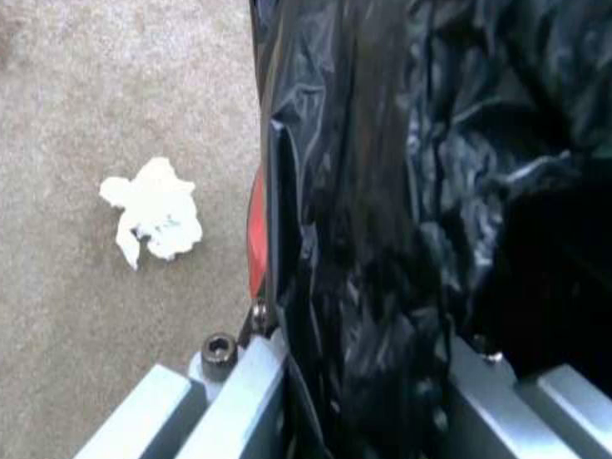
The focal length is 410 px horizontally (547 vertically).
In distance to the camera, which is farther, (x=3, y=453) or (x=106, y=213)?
(x=106, y=213)

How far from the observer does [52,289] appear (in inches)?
12.80

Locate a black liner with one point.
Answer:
[383, 176]

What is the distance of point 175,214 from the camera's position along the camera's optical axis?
0.376 metres

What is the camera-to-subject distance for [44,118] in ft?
1.230

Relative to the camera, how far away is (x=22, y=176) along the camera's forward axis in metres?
0.346

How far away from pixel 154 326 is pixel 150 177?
10.5cm

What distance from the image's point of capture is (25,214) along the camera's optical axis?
336 millimetres

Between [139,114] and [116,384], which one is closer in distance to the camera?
[116,384]

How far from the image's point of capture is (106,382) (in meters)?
0.320

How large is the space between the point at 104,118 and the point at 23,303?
0.162 m

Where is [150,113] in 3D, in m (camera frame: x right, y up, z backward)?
(-0.172, 0.096, -0.432)

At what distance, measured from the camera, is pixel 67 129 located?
15.01 inches

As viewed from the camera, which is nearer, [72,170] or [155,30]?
[72,170]

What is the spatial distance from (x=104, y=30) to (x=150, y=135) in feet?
0.381

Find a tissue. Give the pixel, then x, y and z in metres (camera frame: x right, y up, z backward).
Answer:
(153, 209), at (-0.144, 0.015, -0.369)

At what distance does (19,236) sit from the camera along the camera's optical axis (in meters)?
0.328

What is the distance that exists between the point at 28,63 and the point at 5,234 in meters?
0.146

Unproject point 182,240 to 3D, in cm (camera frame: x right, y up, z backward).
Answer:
(-11.9, -0.8, -38.0)
